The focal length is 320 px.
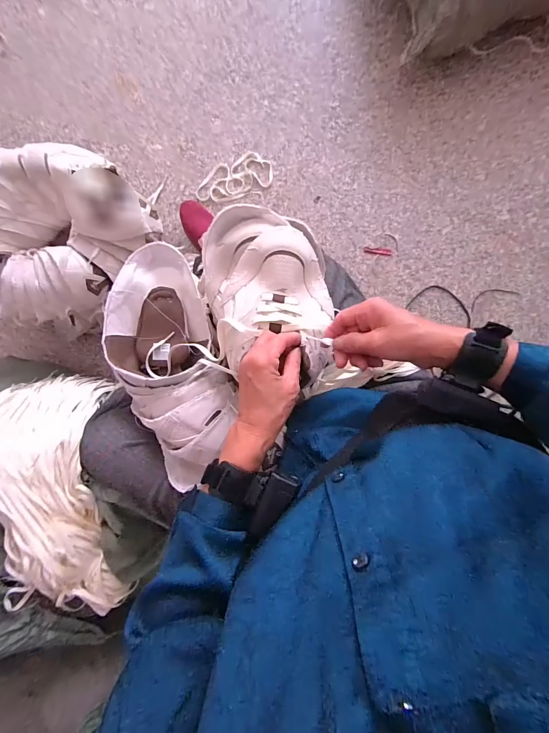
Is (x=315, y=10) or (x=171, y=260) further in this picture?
(x=315, y=10)

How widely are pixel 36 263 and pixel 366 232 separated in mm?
792

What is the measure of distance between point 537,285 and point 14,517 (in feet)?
4.198

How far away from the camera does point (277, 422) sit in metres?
0.334

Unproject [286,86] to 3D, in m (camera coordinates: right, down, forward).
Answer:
(0.033, -0.769, 0.870)

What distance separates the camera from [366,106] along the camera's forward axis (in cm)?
84.7

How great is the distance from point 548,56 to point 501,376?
1084mm

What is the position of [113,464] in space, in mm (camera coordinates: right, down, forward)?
(-242, 147, 475)

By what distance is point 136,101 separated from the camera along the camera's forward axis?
0.911m

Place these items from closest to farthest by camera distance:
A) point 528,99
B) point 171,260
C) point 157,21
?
point 171,260 < point 528,99 < point 157,21

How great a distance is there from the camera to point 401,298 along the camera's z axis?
0.857 m

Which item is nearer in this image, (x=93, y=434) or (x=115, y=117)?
(x=93, y=434)

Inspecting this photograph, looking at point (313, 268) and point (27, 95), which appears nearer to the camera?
point (313, 268)

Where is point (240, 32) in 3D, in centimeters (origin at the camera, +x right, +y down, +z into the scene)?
(-9.5, -92.5, 88.0)

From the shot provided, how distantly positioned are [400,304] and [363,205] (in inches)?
11.15

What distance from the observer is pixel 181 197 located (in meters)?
0.903

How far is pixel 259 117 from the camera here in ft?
2.885

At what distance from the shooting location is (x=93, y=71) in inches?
36.06

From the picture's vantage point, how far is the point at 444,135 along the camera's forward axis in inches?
32.92

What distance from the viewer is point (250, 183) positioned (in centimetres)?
88.3

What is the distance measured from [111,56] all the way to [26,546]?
1.266m

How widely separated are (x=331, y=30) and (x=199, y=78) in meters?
0.378

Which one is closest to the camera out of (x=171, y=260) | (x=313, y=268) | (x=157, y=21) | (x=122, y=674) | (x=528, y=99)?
(x=122, y=674)
